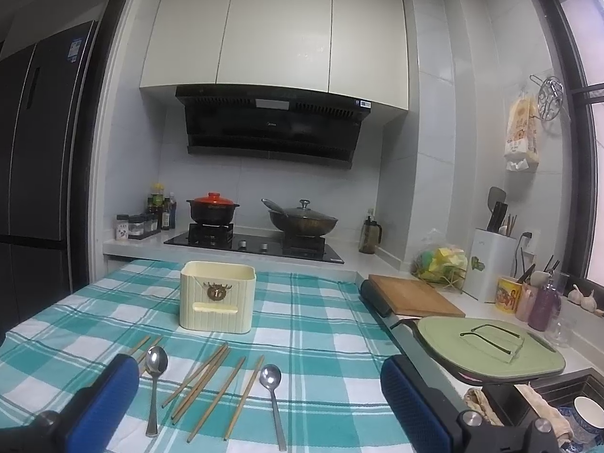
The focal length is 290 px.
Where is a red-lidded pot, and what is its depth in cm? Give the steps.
Location: (211, 208)
Edge pixels: (190, 208), (235, 208)
Size in pixels = 235 - 190 = 45 px
Real size ≈ 20.3 cm
Depth = focal length · real size / size in pixels = 290 · 20.3 / 45 = 130.8 cm
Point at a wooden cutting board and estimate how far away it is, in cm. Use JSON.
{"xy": [410, 297], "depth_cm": 72.6}
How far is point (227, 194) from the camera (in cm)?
158.5
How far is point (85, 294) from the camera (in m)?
0.71
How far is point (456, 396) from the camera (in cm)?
34.0
